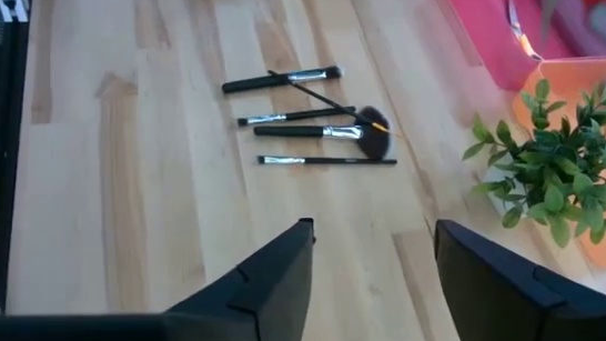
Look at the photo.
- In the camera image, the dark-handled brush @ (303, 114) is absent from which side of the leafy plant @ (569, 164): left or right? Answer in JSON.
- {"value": "right"}
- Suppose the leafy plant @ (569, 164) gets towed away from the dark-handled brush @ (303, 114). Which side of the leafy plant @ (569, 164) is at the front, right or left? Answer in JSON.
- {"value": "right"}
